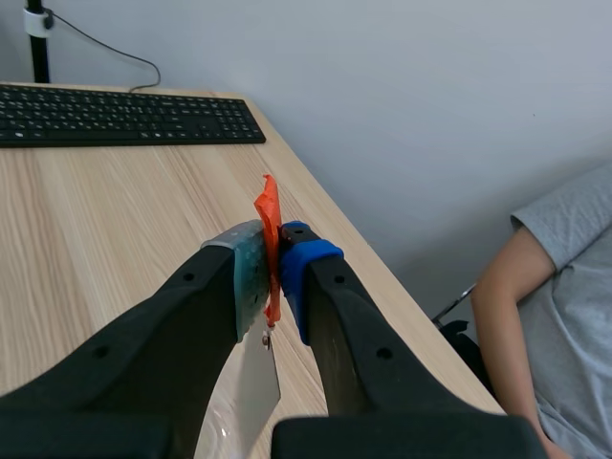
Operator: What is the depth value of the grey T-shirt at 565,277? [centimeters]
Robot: The camera is 70.0 cm from the grey T-shirt at 565,277.
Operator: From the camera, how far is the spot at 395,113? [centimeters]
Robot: The camera is 75.2 cm from the spot at 395,113.
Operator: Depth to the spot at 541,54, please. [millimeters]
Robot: About 654 mm from the camera.
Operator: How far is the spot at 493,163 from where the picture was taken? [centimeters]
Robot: The depth is 79.8 cm.
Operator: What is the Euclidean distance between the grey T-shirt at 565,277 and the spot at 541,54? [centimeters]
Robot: Looks like 41.0 cm.
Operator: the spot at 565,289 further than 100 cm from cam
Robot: no
